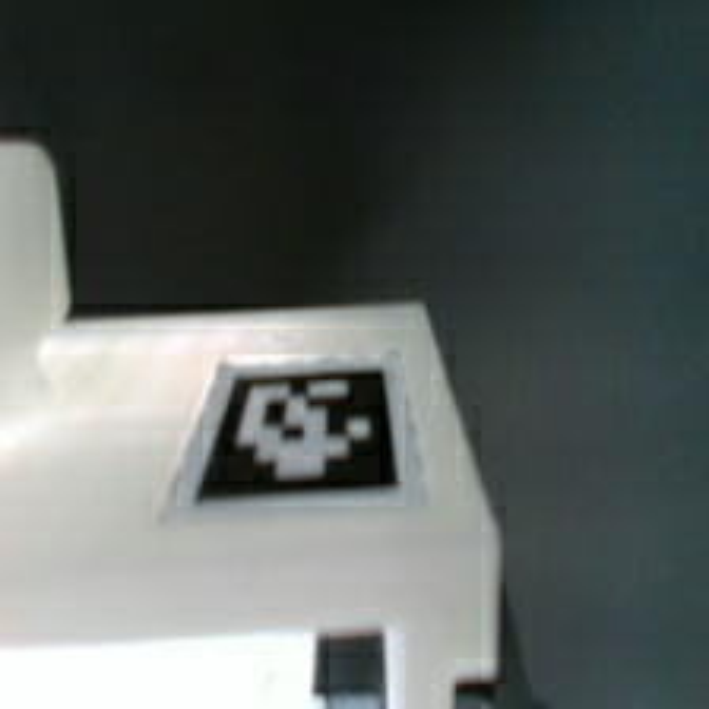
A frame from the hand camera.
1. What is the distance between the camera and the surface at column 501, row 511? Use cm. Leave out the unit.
13.5
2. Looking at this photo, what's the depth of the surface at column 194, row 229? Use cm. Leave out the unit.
11.4
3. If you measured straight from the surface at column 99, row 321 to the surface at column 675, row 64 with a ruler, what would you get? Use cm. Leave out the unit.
13.5
